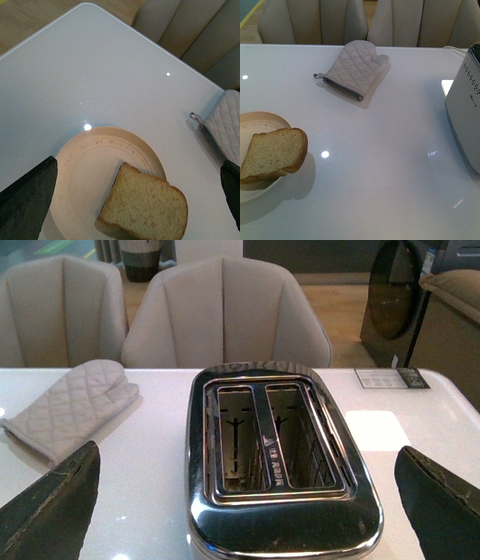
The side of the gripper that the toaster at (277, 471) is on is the right.
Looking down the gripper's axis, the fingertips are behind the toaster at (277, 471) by 146 mm.
